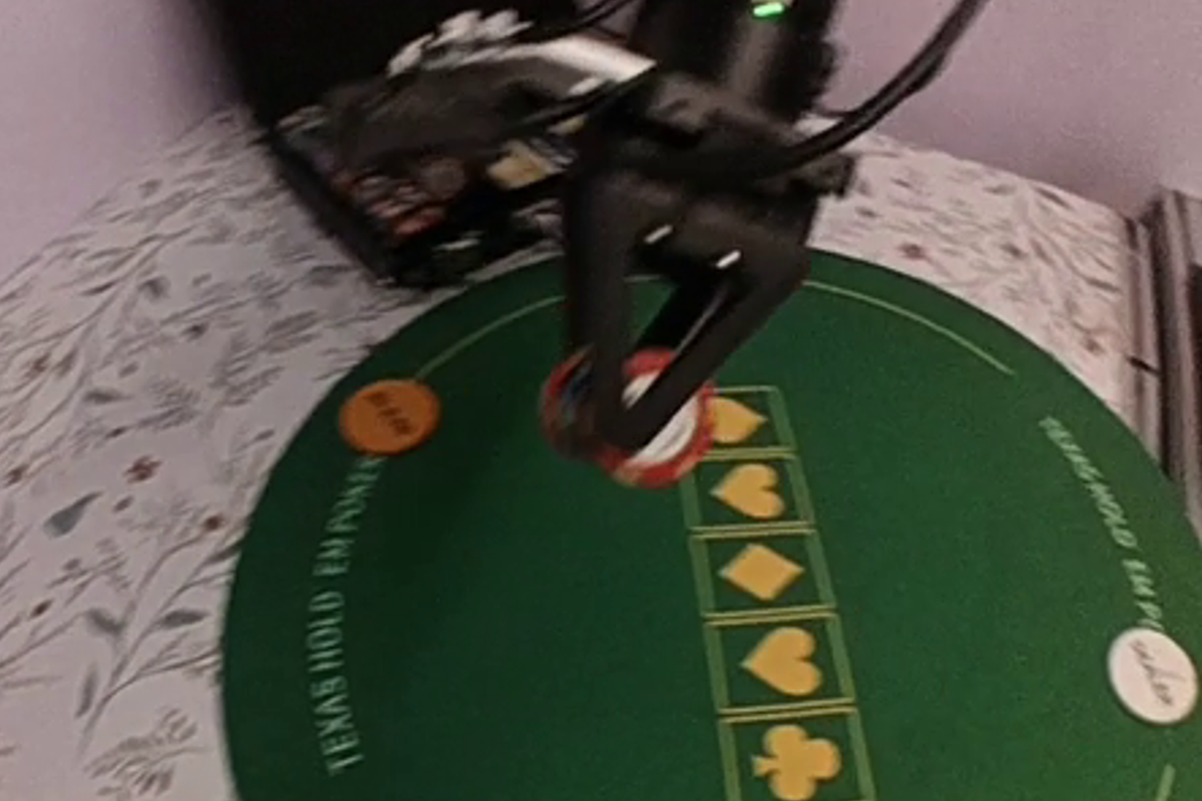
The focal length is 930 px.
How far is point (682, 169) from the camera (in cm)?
24.1
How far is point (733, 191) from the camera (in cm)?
24.1
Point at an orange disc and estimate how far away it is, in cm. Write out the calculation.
Location: (389, 416)
Endpoints: (340, 418), (438, 418)
Apparent size = 438 - 340 = 98 px
Physical size ≈ 5.0 cm
Distance from the camera = focal length × physical size / apparent size = 930 × 5.0 / 98 = 47.4 cm
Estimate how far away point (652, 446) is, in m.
0.294
